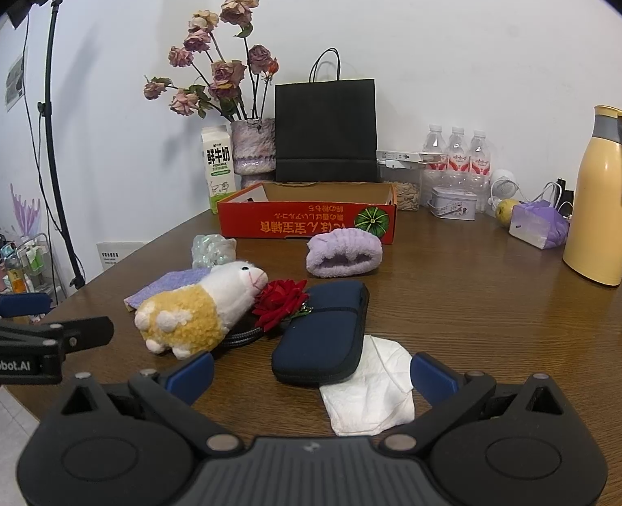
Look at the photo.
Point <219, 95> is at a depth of 62.8 centimetres.
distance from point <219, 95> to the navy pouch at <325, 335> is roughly 63.5 centimetres
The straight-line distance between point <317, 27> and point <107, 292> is 81.6 centimetres.
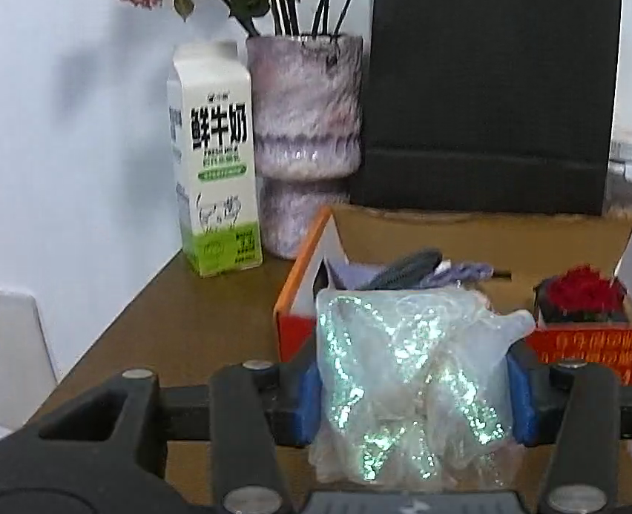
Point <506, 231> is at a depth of 53.2 centimetres.
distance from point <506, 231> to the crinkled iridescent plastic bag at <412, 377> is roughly 44.7 centimetres
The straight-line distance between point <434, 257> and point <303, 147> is 20.4 centimetres.
